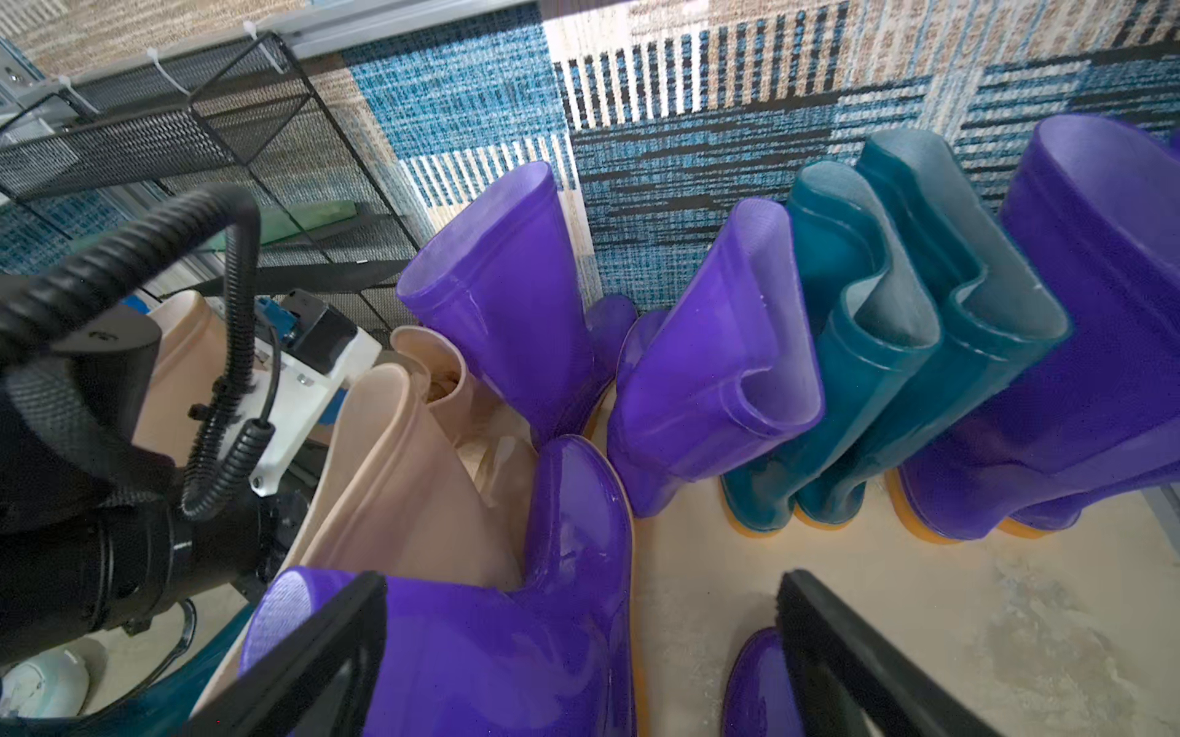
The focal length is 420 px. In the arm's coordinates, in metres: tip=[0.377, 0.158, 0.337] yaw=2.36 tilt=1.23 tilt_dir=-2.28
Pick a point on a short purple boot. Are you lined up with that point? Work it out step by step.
Short purple boot: at (485, 644)
Where the gripper would land if lowered straight down: (672, 730)
Gap right in the image ~ -0.078 m
Gap up in the image ~ 0.019 m
Image right, in the arm's axes = (cos(yaw), sin(yaw)) = (cos(2.36), sin(2.36)) = (-0.710, 0.704)
Image up, in the arm's axes = (-sin(yaw), cos(yaw)) = (-0.704, -0.710)
Move = gap right * image right + gap up * image up = -0.078 * (-0.710, 0.704) + 0.019 * (-0.704, -0.710) = (0.042, -0.068) m
New position = tip + move = (0.377, 0.158) + (0.042, -0.068) = (0.419, 0.090) m
Distance to move = sqrt(0.042**2 + (-0.068)**2) = 0.080 m
Lined up (within 0.02 m)? 0.080 >= 0.02, so no
